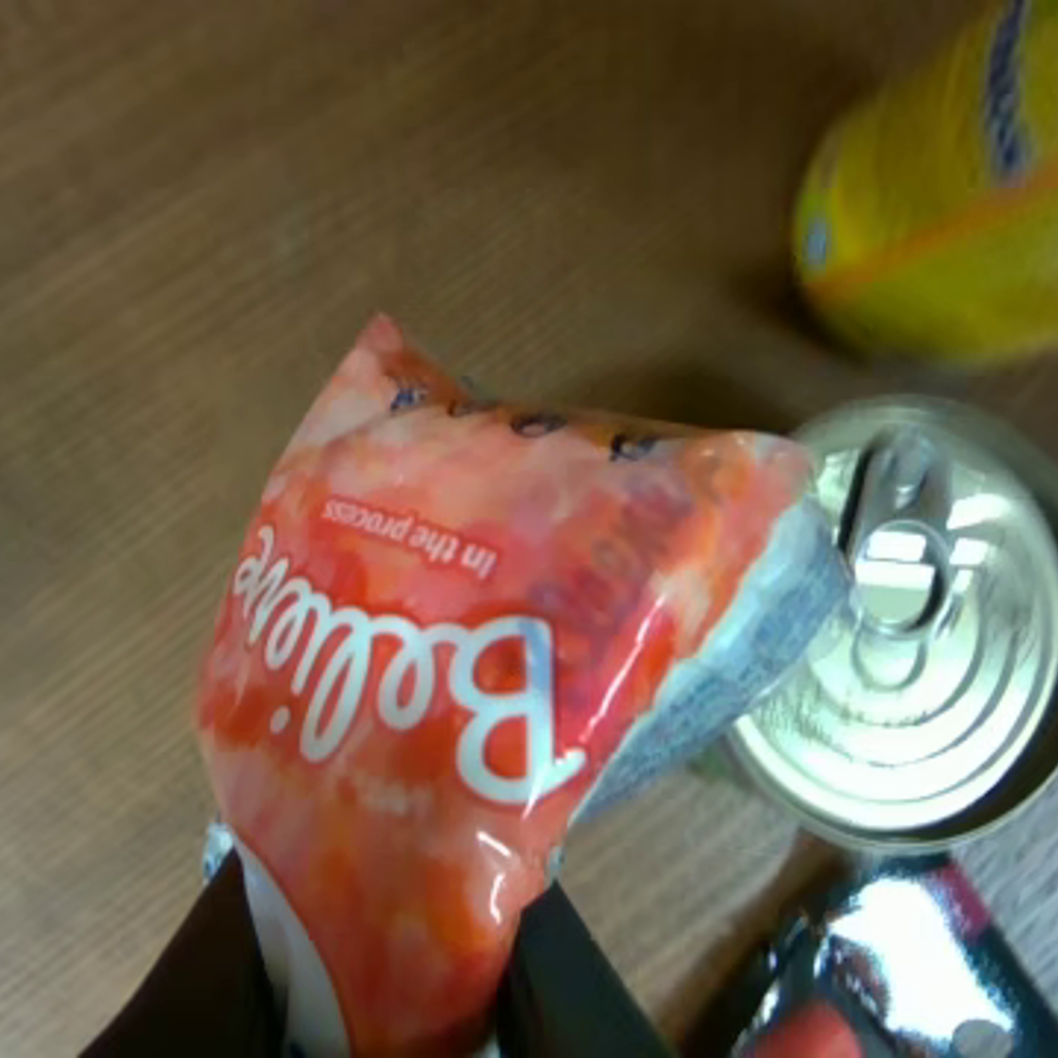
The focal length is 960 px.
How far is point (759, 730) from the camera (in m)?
0.19
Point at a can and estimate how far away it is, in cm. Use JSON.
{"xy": [915, 730], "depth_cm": 19.8}
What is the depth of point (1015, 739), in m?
0.20
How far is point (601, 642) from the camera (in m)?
0.07
